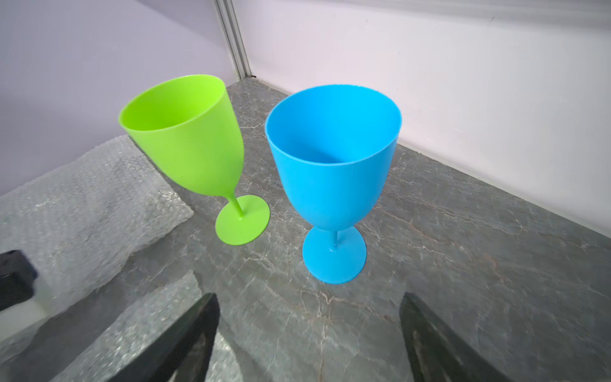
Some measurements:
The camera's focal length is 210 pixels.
**Question:** Work out how far the gripper fingertips are from the green goblet seen at (x=195, y=145). A rough figure will do.
**Answer:** 134 mm.

**Question:** am I lined up on the blue goblet seen at (x=333, y=171) to within 20 mm
**Answer:** No.

**Question:** distance camera the blue goblet seen at (x=333, y=171)
A rough figure will do.
**Answer:** 108 mm.

